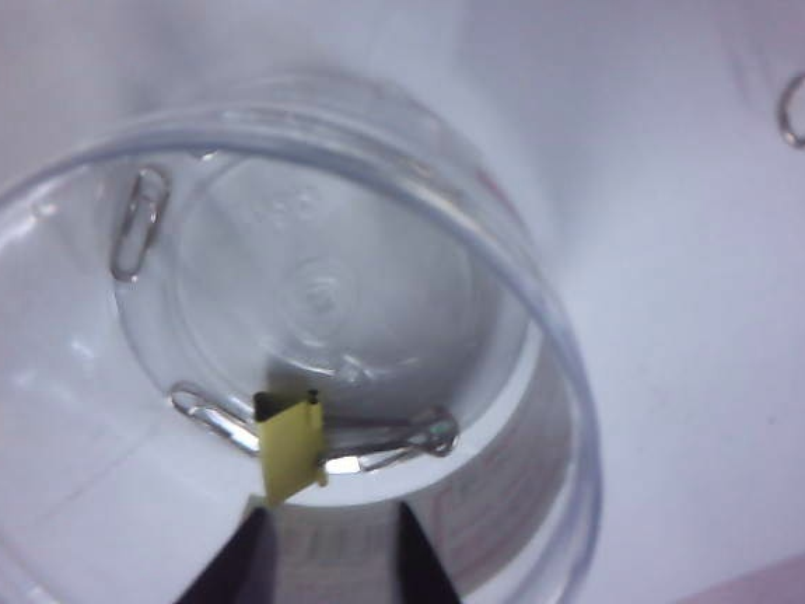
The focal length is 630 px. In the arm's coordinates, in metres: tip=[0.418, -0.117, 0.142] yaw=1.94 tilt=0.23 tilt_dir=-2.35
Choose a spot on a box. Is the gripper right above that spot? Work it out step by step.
Box: at (525, 296)
Spot straight below the gripper: (380, 365)
Gap right in the picture ~ 0.032 m
Gap up in the picture ~ 0.019 m
Picture right, in the arm's axes = (cos(yaw), sin(yaw)) = (cos(1.94), sin(1.94)) = (-0.361, 0.933)
Picture up, in the arm's axes = (-sin(yaw), cos(yaw)) = (-0.933, -0.361)
Move = gap right * picture right + gap up * picture up = 0.032 * (-0.361, 0.933) + 0.019 * (-0.933, -0.361) = (-0.029, 0.023) m
Goal = tip + move = (0.418, -0.117) + (-0.029, 0.023) = (0.389, -0.094) m
Length of the move = sqrt((-0.029)**2 + 0.023**2) = 0.037 m
Lined up (within 0.02 m)? 0.037 >= 0.02, so no
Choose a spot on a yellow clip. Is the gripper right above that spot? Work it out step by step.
Yellow clip: at (290, 443)
Spot straight below the gripper: (380, 365)
Gap right in the picture ~ -0.018 m
Gap up in the picture ~ -0.014 m
Picture right, in the arm's axes = (cos(yaw), sin(yaw)) = (cos(1.94), sin(1.94)) = (-0.361, 0.933)
Picture up, in the arm's axes = (-sin(yaw), cos(yaw)) = (-0.933, -0.361)
Move = gap right * picture right + gap up * picture up = -0.018 * (-0.361, 0.933) + (-0.014) * (-0.933, -0.361) = (0.020, -0.012) m
Goal = tip + move = (0.418, -0.117) + (0.020, -0.012) = (0.438, -0.129) m
Length of the move = sqrt(0.020**2 + (-0.012)**2) = 0.023 m
Lined up (within 0.02 m)? 0.023 >= 0.02, so no
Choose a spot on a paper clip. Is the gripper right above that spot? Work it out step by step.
Paper clip: at (137, 224)
Spot straight below the gripper: (380, 365)
Gap right in the picture ~ -0.054 m
Gap up in the picture ~ 0.032 m
Picture right, in the arm's axes = (cos(yaw), sin(yaw)) = (cos(1.94), sin(1.94)) = (-0.361, 0.933)
Picture up, in the arm's axes = (-sin(yaw), cos(yaw)) = (-0.933, -0.361)
Move = gap right * picture right + gap up * picture up = -0.054 * (-0.361, 0.933) + 0.032 * (-0.933, -0.361) = (-0.010, -0.062) m
Goal = tip + move = (0.418, -0.117) + (-0.010, -0.062) = (0.408, -0.179) m
Length of the move = sqrt((-0.010)**2 + (-0.062)**2) = 0.063 m
Lined up (within 0.02 m)? 0.063 >= 0.02, so no
